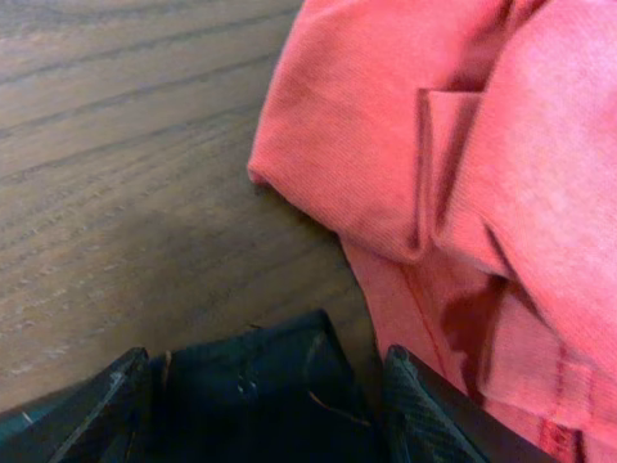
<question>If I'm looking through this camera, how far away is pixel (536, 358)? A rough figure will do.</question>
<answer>Pixel (536, 358) sits about 9 centimeters away.</answer>
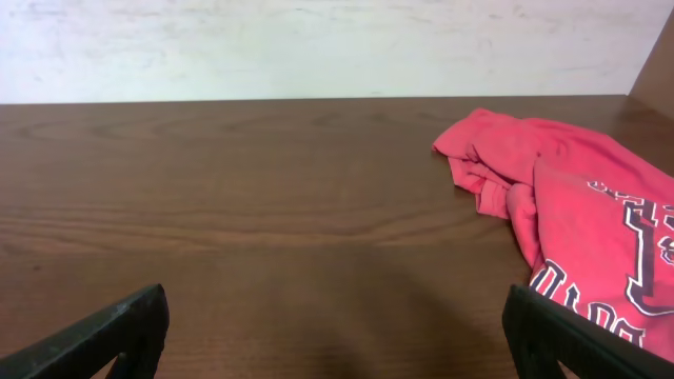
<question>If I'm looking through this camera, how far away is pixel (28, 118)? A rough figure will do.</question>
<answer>Pixel (28, 118) sits about 55 centimeters away.</answer>
